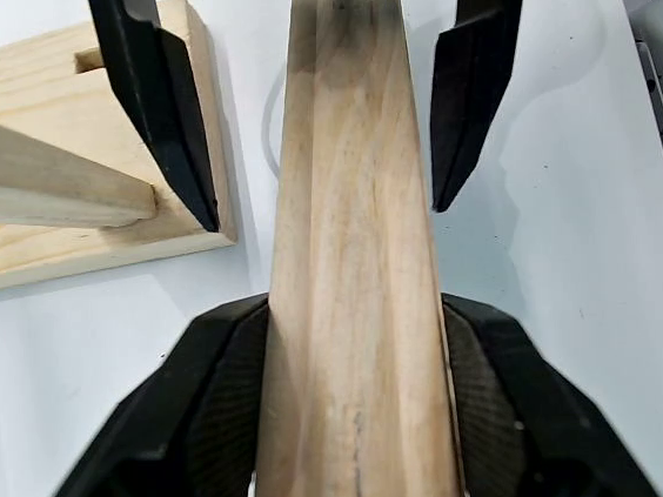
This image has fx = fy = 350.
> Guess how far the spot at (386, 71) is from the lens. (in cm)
Depth: 11.4 centimeters.
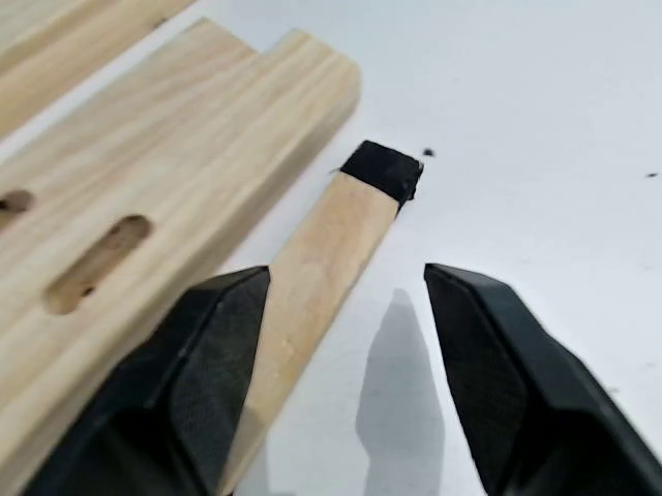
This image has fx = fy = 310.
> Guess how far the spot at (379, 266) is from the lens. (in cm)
Depth: 11.7 centimeters.
